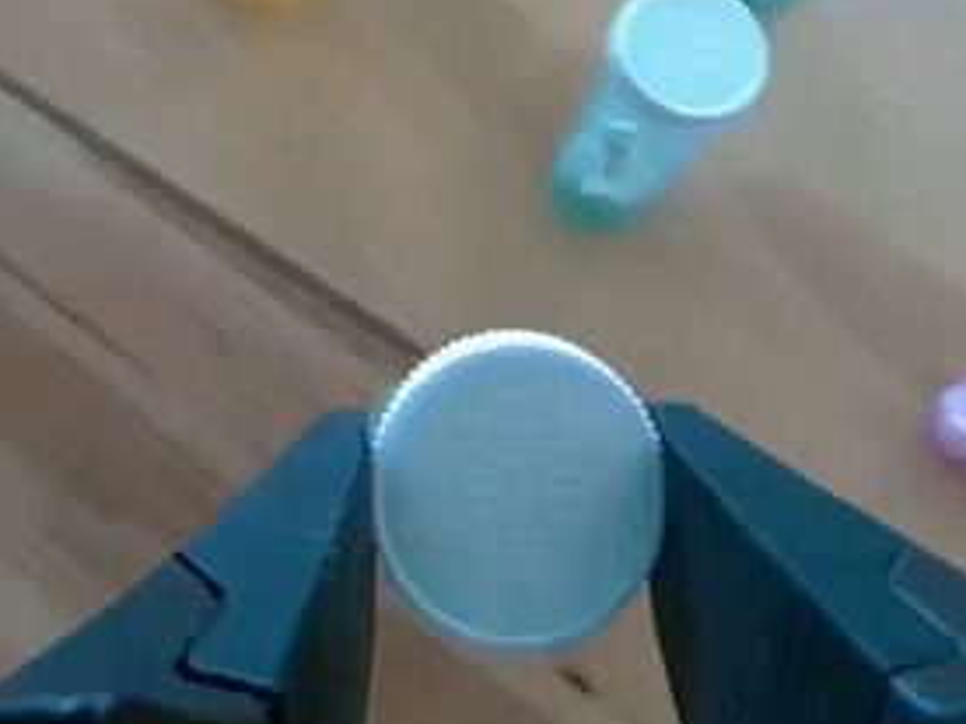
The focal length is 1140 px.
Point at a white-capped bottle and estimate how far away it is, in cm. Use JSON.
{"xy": [516, 487], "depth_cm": 9.6}
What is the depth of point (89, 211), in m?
0.390
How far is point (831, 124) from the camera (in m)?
0.262
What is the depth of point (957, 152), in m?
0.264
